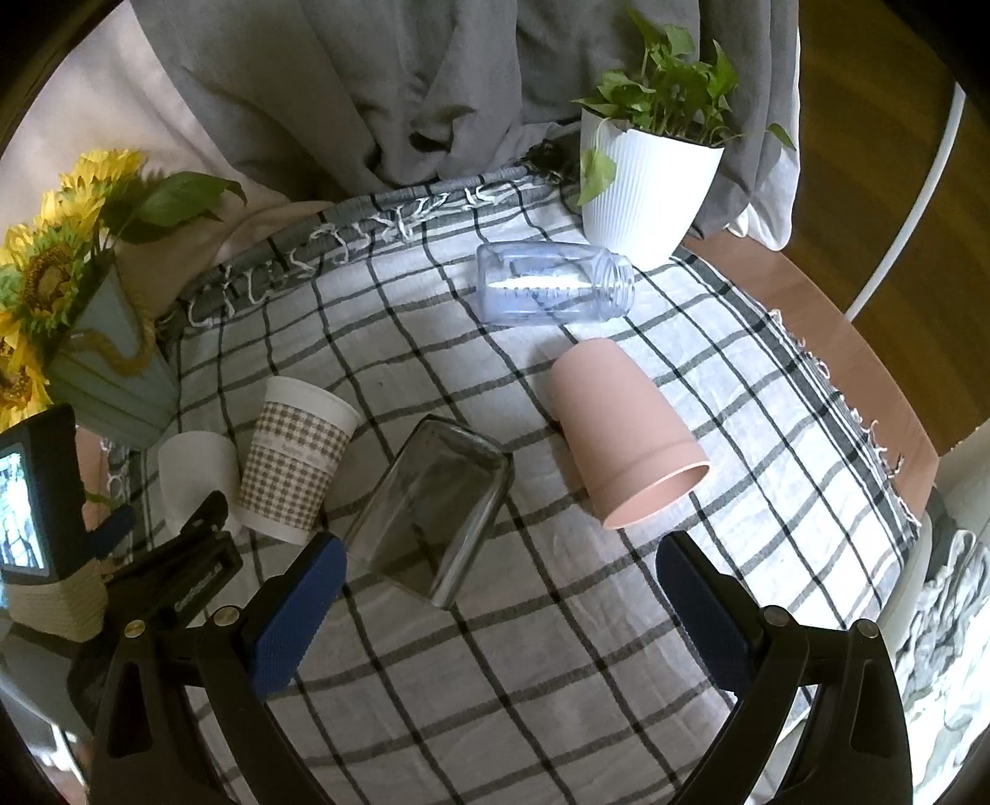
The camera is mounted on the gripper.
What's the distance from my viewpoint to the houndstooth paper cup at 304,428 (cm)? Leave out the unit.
20.5
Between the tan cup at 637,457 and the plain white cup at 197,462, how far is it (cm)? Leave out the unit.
27.7
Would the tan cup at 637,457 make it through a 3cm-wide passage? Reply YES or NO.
NO
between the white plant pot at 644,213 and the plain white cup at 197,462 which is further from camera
white plant pot
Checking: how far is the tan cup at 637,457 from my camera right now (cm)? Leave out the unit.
18.8
